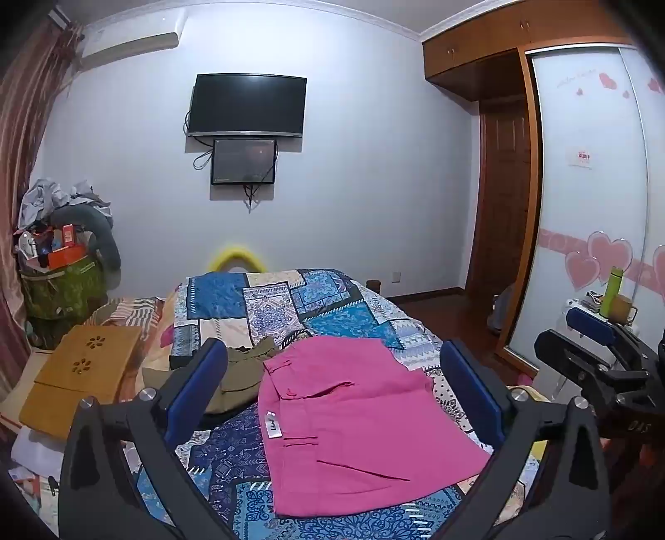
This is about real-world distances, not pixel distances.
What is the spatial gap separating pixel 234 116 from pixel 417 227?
164.0 cm

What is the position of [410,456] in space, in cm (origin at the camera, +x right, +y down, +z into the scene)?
(9.9, 24.6, 25.6)

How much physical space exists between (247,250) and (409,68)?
6.513 ft

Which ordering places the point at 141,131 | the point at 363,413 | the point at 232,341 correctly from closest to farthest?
the point at 363,413, the point at 232,341, the point at 141,131

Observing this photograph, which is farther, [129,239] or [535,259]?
[129,239]

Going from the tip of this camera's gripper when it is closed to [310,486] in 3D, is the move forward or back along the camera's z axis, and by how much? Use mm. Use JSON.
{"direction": "forward", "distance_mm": 79}

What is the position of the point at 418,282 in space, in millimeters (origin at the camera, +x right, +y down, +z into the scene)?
(771, 132, 2250)

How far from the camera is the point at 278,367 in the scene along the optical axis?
0.473m

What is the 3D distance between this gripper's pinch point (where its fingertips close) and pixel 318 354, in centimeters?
41.9

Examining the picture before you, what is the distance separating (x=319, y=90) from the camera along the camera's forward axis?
1.454 metres

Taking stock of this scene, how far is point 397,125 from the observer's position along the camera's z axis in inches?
68.19

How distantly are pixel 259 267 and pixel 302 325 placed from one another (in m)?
1.027

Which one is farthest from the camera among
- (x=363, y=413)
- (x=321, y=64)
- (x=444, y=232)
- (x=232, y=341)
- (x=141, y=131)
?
(x=444, y=232)

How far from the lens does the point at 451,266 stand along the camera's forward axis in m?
2.370

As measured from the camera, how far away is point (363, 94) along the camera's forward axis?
1564 millimetres

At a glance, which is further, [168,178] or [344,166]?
[344,166]

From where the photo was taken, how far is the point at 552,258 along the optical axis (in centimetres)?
101.6

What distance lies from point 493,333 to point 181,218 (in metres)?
2.371

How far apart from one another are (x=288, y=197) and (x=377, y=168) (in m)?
0.696

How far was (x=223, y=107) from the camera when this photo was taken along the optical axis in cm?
121.6

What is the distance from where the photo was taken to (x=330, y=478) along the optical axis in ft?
0.730

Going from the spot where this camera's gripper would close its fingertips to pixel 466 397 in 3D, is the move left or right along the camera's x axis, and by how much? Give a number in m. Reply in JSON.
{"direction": "right", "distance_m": 0.052}

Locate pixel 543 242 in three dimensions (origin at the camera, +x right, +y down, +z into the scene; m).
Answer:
(1.163, -0.143, 1.065)

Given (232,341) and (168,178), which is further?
(168,178)

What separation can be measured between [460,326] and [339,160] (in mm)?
1559

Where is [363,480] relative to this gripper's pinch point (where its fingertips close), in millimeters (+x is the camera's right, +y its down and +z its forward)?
(33, 211, 87)

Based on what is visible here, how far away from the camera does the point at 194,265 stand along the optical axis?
4.929 feet
